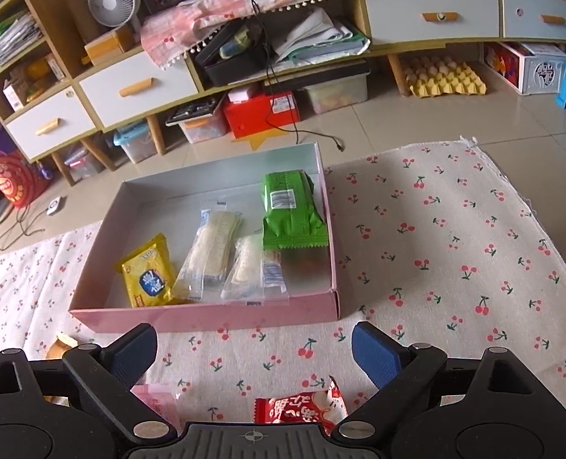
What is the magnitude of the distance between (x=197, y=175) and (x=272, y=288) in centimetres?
20.9

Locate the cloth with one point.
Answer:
(465, 248)

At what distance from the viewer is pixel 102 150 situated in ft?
3.806

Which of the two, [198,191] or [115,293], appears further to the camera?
[198,191]

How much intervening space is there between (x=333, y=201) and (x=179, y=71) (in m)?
0.810

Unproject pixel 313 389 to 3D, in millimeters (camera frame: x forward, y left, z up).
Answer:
(241, -24, -119)

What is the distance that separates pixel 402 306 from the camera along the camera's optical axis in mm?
270

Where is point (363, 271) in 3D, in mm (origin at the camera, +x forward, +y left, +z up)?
(302, -71, -36)

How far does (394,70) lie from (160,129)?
82.6cm

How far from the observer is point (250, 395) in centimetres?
24.8

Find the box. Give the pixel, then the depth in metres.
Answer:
[207,319], 0.276 metres

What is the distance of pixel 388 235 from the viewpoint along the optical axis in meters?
0.323

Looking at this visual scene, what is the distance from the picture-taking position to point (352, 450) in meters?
0.050

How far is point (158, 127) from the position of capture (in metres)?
1.116

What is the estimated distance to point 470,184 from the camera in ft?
1.085

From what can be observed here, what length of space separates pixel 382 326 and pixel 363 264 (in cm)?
6.4

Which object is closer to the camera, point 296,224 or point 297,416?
point 297,416

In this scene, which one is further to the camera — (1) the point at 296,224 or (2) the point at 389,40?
(2) the point at 389,40

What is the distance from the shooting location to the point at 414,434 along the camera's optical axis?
5.2cm
